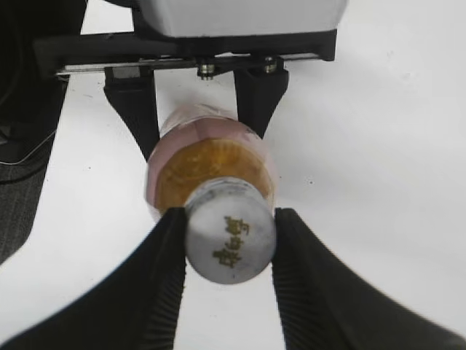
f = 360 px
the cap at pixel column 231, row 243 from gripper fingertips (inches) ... 0.6
